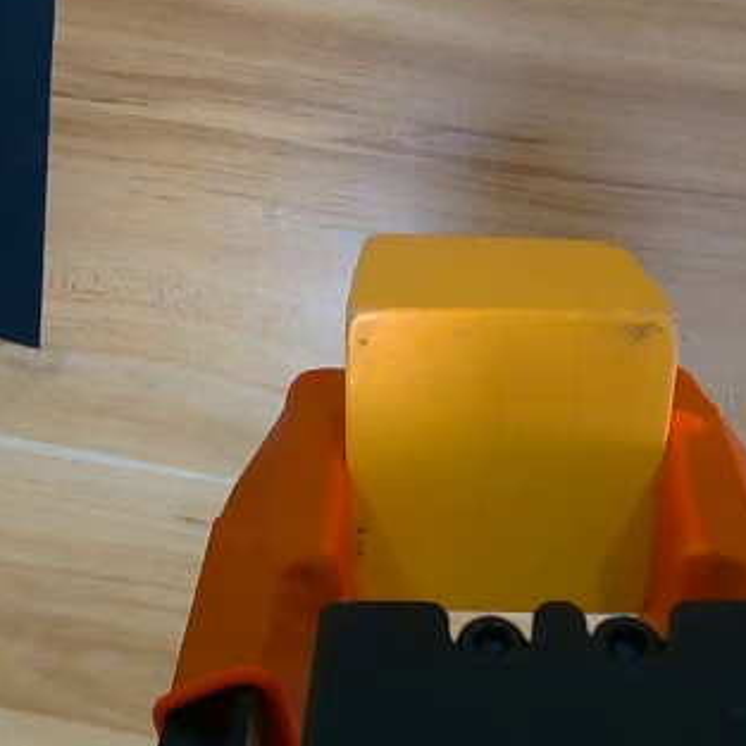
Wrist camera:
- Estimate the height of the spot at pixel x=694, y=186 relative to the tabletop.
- 0 inches
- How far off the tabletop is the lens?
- 9 inches
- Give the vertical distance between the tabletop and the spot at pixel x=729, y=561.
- 5 inches
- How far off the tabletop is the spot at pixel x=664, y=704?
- 7 inches
